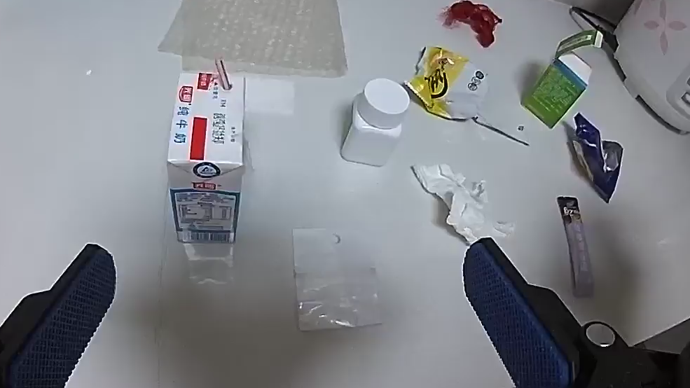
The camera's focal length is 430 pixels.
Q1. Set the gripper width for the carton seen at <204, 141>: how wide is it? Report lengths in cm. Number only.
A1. 3.9

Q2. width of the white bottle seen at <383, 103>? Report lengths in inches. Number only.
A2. 1.6

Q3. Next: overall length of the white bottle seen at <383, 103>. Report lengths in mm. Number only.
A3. 73

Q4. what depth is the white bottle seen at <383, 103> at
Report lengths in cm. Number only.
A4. 31.7

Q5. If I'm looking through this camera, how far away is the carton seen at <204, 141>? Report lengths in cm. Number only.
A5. 22.6

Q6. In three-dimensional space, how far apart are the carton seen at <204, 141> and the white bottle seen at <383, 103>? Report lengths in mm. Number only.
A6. 149

